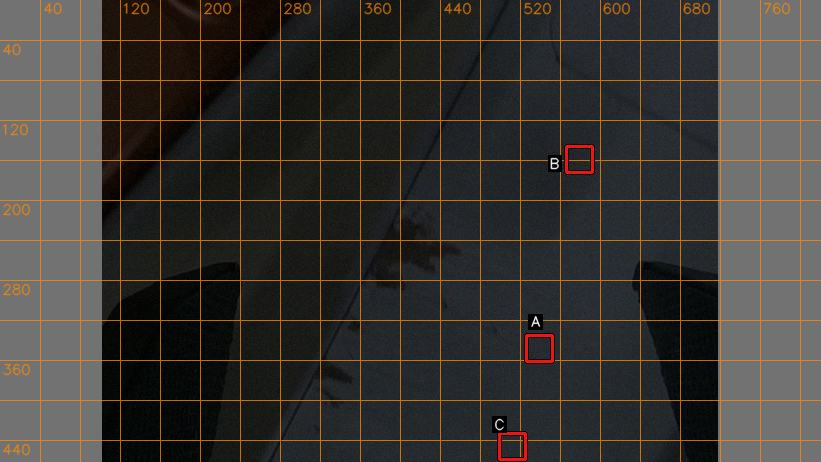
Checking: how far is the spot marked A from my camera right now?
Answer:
13.9 cm.
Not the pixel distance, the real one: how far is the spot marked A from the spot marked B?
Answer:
4.5 cm.
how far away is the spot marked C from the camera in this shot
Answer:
14.0 cm.
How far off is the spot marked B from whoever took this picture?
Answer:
13.6 cm.
